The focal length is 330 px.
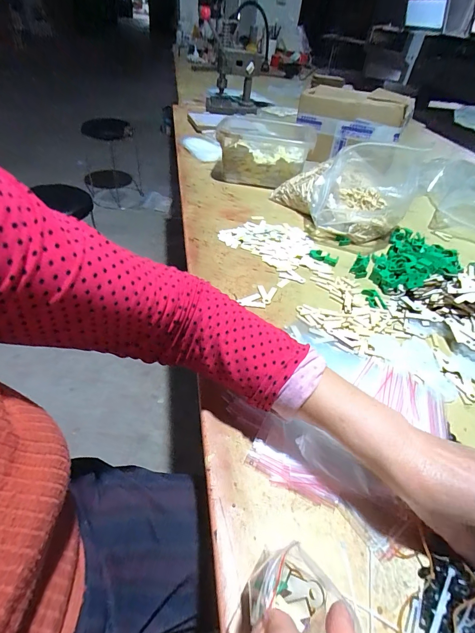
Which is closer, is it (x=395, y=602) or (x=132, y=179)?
(x=395, y=602)

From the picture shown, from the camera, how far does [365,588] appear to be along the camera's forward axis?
0.875ft

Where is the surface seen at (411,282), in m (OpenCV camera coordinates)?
(0.293, -0.057, 0.552)

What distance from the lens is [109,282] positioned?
0.813 feet

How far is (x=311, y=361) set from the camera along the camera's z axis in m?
0.296

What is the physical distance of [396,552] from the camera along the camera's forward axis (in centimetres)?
28.6

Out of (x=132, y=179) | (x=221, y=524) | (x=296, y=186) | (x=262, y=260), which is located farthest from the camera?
(x=132, y=179)

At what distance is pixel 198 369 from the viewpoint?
33.3 cm

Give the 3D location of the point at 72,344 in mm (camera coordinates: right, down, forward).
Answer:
(-143, 25, 284)

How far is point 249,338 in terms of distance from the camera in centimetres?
30.6

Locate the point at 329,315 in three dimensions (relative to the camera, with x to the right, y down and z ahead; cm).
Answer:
(14.1, -0.2, 50.2)

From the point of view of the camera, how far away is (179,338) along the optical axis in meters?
0.324

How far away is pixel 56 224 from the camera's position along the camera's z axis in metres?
0.224

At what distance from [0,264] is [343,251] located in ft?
1.911

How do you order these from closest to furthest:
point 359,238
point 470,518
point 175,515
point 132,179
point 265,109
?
1. point 470,518
2. point 175,515
3. point 359,238
4. point 265,109
5. point 132,179

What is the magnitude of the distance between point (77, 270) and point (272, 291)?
0.349 metres

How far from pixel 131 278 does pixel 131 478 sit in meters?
0.280

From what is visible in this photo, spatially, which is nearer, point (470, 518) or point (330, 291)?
point (470, 518)

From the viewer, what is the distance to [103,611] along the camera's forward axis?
1.077ft

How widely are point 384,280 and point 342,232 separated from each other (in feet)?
0.506

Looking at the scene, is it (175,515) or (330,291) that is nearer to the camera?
(175,515)

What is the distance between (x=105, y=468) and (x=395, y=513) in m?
0.339

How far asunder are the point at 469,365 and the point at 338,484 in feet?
0.890
